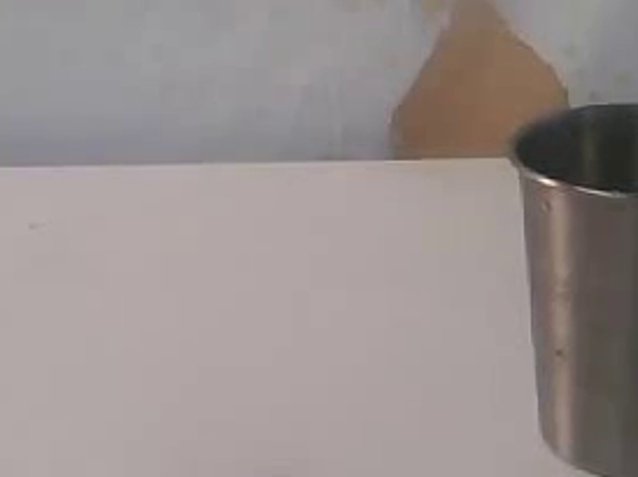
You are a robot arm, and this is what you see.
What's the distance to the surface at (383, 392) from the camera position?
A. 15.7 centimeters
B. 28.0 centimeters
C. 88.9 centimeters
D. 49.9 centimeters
D. 49.9 centimeters
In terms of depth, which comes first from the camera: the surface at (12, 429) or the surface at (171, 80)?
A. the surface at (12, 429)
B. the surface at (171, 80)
A. the surface at (12, 429)
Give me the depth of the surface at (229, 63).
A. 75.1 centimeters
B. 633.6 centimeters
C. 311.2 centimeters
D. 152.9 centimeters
A. 75.1 centimeters
